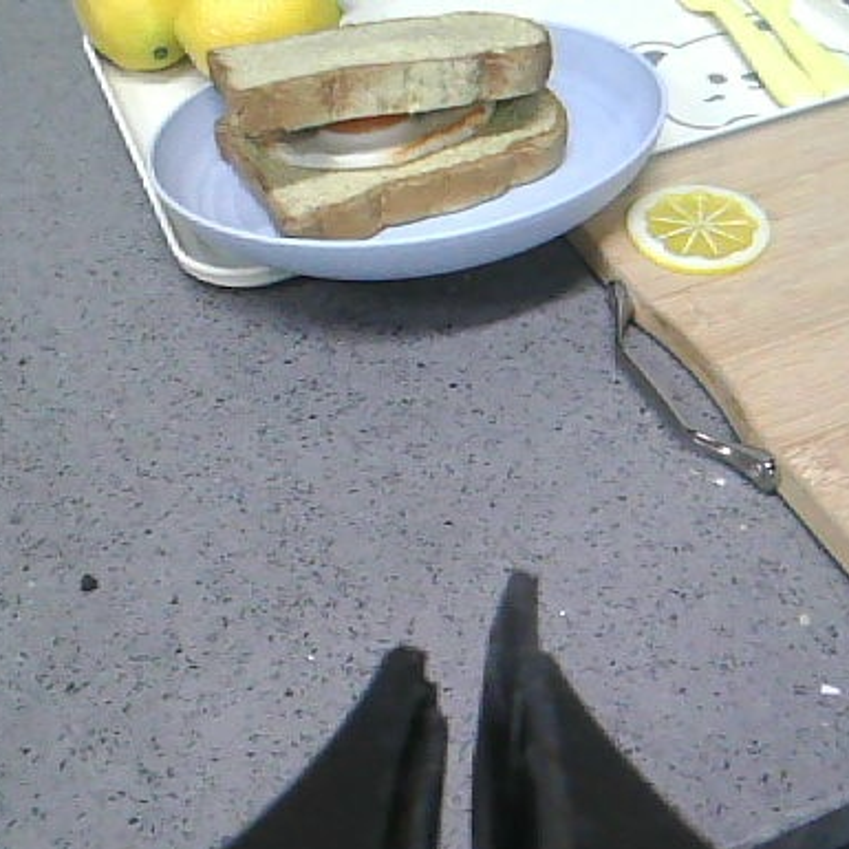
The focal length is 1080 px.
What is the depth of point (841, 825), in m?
0.311
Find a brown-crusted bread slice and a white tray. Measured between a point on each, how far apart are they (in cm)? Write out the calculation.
Brown-crusted bread slice: at (466, 56), depth ≈ 42.5 cm
White tray: at (691, 54), depth ≈ 57.6 cm
Gap in the image plane ≈ 13.1 cm
Depth gap = 57.6 - 42.5 = 15.1 cm
Straight-line distance = sqrt(gap in the image plane^2 + depth gap^2) = sqrt(13.1^2 + 15.1^2) = 20.0 cm
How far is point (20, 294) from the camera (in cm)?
46.7
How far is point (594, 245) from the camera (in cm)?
45.0
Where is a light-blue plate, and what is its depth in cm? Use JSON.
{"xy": [607, 89], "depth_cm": 49.8}
